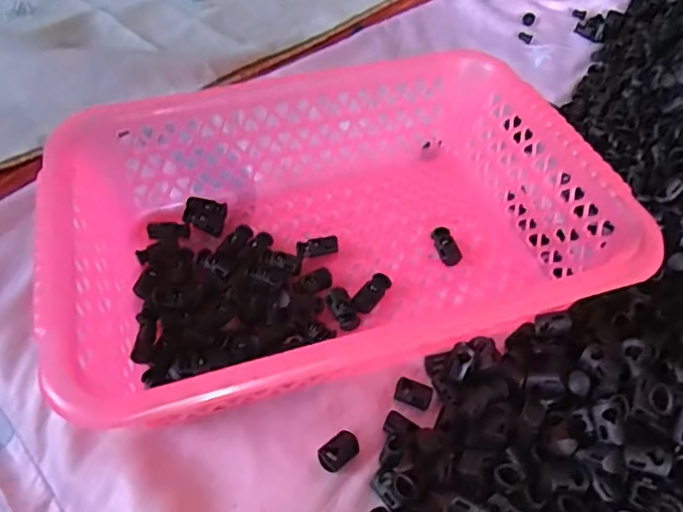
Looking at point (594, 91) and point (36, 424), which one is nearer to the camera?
point (36, 424)

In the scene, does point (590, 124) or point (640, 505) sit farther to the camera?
point (590, 124)

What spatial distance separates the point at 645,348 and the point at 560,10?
1.550ft

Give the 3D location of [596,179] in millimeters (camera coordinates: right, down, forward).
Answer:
(146, -44, 324)

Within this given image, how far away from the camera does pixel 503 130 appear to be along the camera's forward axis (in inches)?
15.49

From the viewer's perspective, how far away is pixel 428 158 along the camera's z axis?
0.444 metres

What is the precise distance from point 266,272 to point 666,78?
35.0cm

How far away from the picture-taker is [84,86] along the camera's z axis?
0.483 meters

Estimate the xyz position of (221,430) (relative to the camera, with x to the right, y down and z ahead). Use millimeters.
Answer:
(-63, 92, 300)

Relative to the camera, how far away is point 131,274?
35.5cm

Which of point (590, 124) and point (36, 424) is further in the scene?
point (590, 124)

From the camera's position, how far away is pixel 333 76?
385 millimetres

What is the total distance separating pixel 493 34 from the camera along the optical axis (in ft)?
1.912

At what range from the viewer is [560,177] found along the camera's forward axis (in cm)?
34.7

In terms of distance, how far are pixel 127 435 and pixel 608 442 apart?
0.769 feet

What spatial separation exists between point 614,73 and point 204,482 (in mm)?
462

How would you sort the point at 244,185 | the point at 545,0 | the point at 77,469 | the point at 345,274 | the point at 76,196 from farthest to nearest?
1. the point at 545,0
2. the point at 244,185
3. the point at 345,274
4. the point at 76,196
5. the point at 77,469

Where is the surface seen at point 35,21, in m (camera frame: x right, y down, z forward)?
(-0.291, -0.222, 0.538)

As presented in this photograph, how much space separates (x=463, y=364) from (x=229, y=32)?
417 millimetres

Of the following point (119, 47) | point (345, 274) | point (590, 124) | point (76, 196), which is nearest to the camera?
point (76, 196)

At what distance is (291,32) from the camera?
1.925ft

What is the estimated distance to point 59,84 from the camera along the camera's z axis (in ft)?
1.575

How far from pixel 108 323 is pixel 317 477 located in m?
0.135
